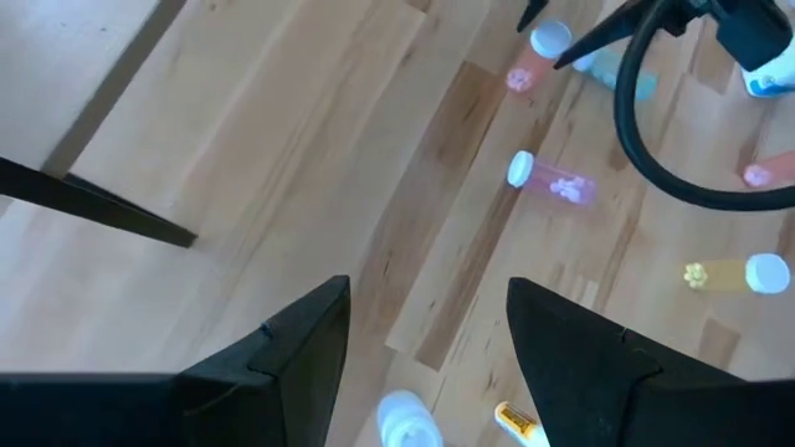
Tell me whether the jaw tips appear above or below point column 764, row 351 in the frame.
above
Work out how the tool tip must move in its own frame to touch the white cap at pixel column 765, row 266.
right by 9.2 inches; down by 2.3 inches; forward by 5.7 inches
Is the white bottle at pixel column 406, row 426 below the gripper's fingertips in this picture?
yes
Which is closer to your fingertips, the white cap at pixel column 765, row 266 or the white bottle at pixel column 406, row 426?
white bottle
